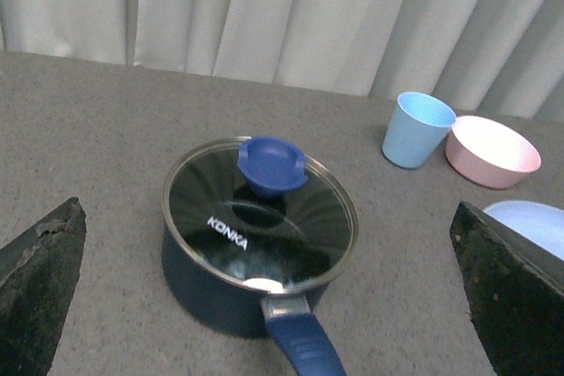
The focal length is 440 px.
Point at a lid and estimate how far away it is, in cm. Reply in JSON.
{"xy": [253, 251], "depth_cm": 32.4}
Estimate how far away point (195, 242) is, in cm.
32.7
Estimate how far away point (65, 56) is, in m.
0.679
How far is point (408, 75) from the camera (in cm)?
72.9
